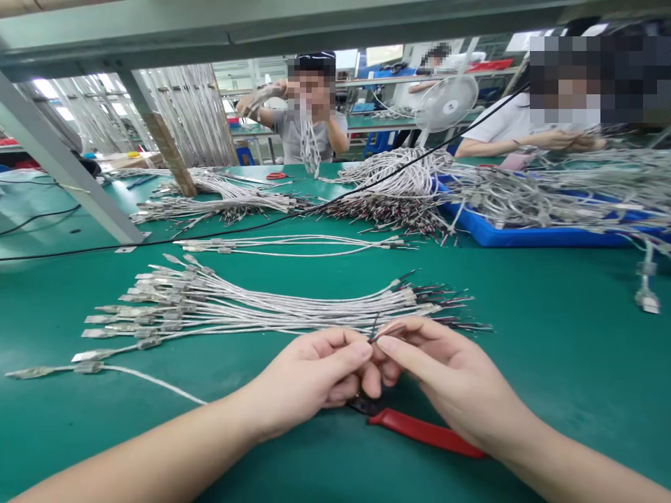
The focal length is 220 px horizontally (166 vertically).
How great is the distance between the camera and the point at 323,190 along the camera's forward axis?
2.616 ft

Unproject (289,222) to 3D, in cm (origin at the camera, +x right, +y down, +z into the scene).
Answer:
(-12.1, -9.9, 54.7)

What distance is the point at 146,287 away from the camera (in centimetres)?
32.0

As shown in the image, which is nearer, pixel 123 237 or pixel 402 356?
pixel 402 356

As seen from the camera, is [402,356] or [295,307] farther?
[295,307]

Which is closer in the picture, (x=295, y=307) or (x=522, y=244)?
(x=295, y=307)

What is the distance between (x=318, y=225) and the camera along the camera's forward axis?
54.2cm

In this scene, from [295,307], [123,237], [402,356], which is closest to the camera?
[402,356]

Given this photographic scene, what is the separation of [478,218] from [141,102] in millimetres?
870

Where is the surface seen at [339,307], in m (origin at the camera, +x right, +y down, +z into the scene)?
(0.003, 0.111, 0.336)

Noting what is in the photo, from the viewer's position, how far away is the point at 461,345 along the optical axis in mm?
212

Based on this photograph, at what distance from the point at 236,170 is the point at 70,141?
135.7cm

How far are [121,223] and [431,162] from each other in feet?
2.857

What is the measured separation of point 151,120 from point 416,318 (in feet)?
2.674

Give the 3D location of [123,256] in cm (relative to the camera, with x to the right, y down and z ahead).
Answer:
(-47.6, 1.6, 40.3)

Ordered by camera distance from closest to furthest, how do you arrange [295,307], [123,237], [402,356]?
[402,356]
[295,307]
[123,237]

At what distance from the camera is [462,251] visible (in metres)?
0.525

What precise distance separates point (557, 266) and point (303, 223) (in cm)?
55.1

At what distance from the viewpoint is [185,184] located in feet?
2.130

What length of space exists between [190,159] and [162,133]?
1.614 meters

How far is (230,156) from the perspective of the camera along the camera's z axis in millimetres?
1720

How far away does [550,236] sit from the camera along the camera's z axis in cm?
52.1

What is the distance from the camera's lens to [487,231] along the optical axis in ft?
1.663
